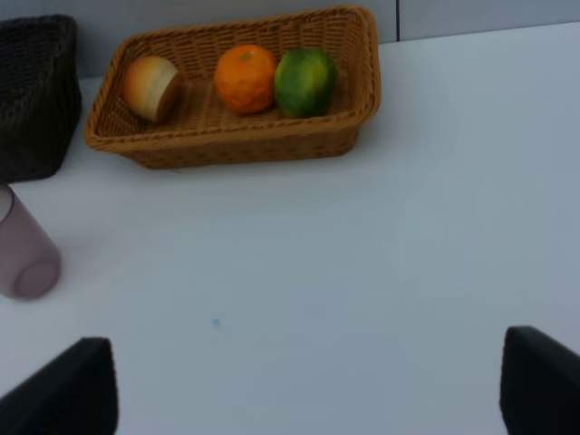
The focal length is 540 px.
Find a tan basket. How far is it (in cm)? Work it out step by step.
Pixel: (236, 145)
Opposite edges: (91, 108), (380, 76)
Size in pixels = sqrt((380 - 91)^2 + (108 - 76)^2) = 291 px
True size: about 30.8 cm
Depth = focal length * true size / size in pixels = 540 * 30.8 / 291 = 57.2 cm
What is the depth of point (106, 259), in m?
0.530
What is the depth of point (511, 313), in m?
0.431
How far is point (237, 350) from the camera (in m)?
0.447
